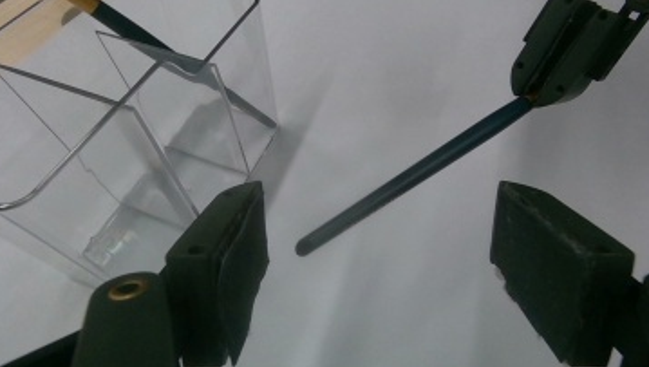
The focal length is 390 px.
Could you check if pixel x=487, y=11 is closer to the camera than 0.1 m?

no

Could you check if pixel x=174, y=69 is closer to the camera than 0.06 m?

no

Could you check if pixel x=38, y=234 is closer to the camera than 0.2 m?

yes

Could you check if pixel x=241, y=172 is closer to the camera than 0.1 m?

no

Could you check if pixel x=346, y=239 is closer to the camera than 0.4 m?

yes

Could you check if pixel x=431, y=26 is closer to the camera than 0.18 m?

no

